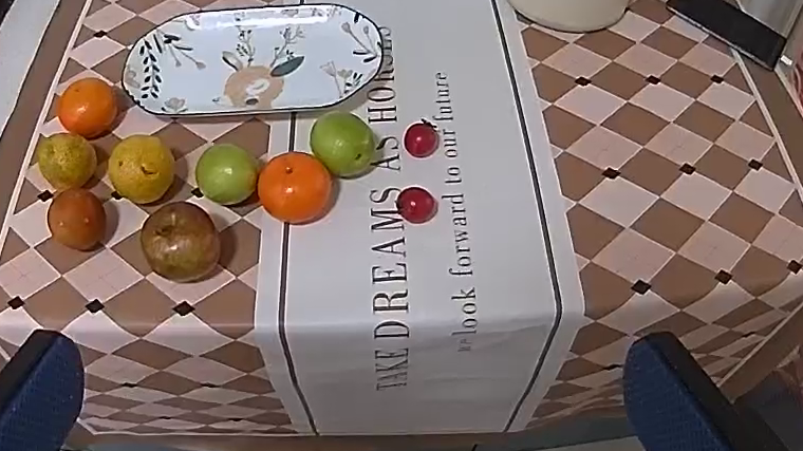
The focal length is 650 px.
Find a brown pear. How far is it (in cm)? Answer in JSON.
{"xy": [180, 241], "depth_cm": 51.7}
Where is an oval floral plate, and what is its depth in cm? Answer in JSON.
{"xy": [257, 61], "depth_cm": 69.9}
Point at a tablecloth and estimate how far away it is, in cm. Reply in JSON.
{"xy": [410, 278], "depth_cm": 53.8}
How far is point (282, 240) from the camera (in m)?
0.568
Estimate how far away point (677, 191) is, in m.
0.568
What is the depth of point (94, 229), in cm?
55.6
